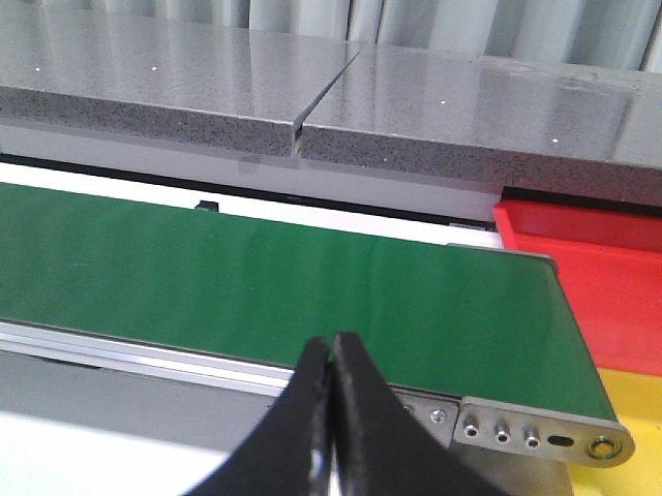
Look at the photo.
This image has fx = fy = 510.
<question>From the camera, how far is the red tray near [584, 264]? Reply in plain English.</question>
<answer>Depth: 501mm.</answer>
<question>Which of these is closer to the viewer: point [444, 167] or point [338, 295]? Reply in plain English.</question>
<answer>Point [338, 295].</answer>
<question>between point [26, 316] and point [371, 363] which is further from camera
Reply in plain English.</question>
<answer>Point [26, 316] sits farther back.</answer>
<question>Determine whether point [329, 207] is located at a distance greater than 340mm from the camera. (yes/no)</question>
<answer>yes</answer>
<question>Which is more close to camera, point [137, 363] or point [506, 147]? Reply in plain English.</question>
<answer>Point [137, 363] is the nearer one.</answer>
<question>Next, the distance between point [444, 167] and the red tray near [584, 264]. Reply in plain English.</question>
<answer>Looks like 165mm.</answer>
